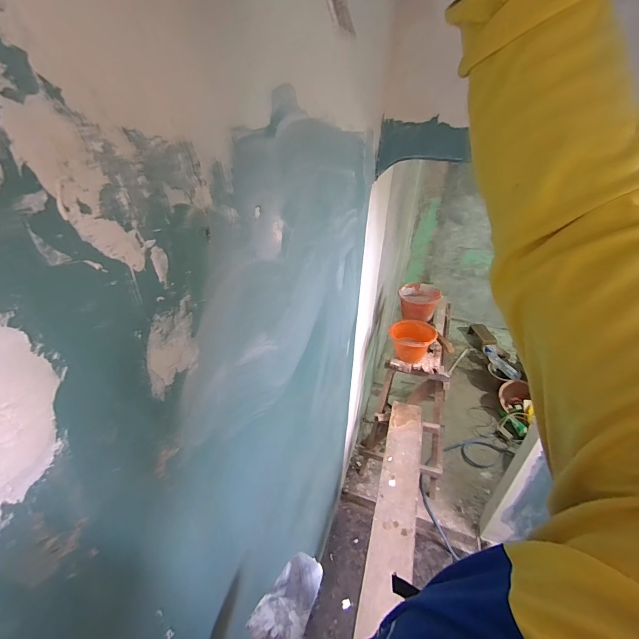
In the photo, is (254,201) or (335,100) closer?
(254,201)

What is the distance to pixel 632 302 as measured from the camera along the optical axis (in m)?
0.184

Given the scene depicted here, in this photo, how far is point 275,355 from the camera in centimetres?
60.9

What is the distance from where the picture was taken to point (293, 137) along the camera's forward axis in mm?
509

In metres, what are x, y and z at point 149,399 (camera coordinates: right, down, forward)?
(-0.150, 0.071, 0.290)

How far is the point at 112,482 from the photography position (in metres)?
0.262

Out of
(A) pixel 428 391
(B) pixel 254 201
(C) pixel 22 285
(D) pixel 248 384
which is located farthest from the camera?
(A) pixel 428 391

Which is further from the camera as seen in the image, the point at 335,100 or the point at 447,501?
the point at 447,501

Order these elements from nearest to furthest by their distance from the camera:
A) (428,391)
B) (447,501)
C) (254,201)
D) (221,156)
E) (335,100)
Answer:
(221,156), (254,201), (335,100), (428,391), (447,501)

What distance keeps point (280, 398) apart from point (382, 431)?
1.738m

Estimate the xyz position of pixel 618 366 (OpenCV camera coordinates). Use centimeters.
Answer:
(16.5, 2.6, 18.1)

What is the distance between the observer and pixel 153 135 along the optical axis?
241mm

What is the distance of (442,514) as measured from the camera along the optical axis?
221.9 cm

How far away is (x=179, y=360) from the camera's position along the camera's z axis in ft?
1.056

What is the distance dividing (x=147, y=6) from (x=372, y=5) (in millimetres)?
759

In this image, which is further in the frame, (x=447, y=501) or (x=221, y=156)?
(x=447, y=501)

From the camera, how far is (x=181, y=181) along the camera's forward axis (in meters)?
0.280

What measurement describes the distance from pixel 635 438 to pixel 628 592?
6.9cm

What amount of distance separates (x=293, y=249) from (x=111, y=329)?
1.324ft

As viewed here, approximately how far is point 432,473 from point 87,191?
7.781 feet

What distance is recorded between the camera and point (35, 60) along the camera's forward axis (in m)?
0.161

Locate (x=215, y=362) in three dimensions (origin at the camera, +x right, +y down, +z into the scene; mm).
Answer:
(-128, 53, 402)

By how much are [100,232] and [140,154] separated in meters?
0.066
